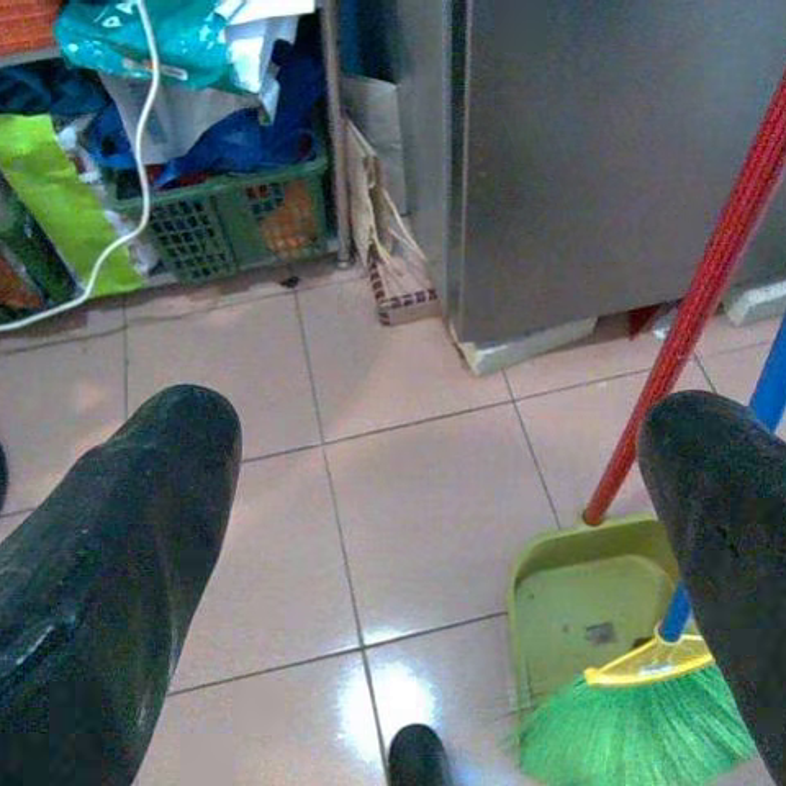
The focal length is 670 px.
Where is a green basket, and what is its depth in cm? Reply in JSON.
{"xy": [220, 228], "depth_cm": 95.9}
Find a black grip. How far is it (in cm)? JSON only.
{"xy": [35, 683], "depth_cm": 5.5}
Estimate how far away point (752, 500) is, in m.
0.075
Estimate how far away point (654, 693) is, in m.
0.735
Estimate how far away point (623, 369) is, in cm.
99.0
